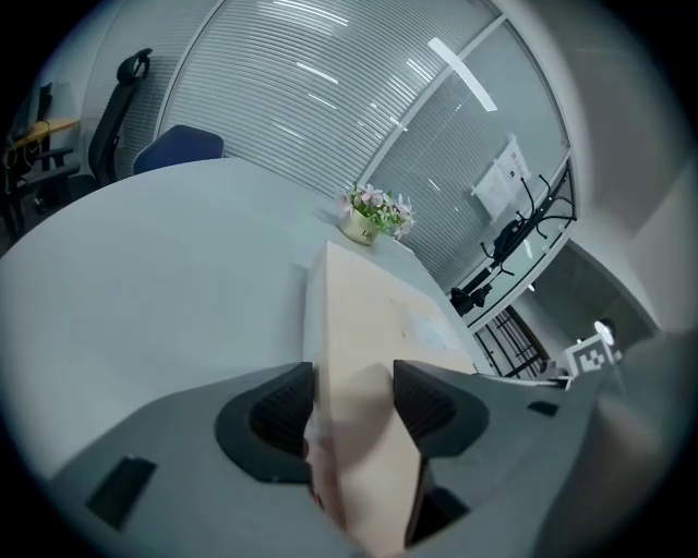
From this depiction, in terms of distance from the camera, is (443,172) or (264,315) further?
(443,172)

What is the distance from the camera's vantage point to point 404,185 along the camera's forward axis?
719mm

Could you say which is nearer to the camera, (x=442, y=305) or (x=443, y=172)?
(x=442, y=305)

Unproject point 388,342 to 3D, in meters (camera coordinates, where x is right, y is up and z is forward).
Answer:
(0.029, -0.049, 0.121)

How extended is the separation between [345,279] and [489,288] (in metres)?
0.936

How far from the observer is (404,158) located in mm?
637

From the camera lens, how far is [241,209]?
0.273 metres

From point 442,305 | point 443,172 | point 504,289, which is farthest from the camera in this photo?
point 504,289

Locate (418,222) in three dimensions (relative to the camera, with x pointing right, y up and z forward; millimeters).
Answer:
(371, 316, 850)

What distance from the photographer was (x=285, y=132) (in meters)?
0.512

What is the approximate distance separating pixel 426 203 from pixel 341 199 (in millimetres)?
580

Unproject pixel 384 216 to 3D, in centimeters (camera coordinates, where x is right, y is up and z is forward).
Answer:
(8.7, 16.7, 41.3)

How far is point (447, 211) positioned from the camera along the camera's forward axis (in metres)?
0.816

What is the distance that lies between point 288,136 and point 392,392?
0.845 metres

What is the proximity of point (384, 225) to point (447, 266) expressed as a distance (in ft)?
2.887

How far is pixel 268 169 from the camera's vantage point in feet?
1.950

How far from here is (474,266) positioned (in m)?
1.086

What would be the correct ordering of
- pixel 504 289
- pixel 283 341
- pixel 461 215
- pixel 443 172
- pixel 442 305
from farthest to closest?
1. pixel 504 289
2. pixel 461 215
3. pixel 443 172
4. pixel 442 305
5. pixel 283 341

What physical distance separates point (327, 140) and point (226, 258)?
0.676 m

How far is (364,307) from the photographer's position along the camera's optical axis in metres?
0.130

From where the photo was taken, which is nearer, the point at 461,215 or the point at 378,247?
the point at 378,247

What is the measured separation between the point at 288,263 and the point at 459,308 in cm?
93.0

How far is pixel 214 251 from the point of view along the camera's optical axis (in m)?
0.175
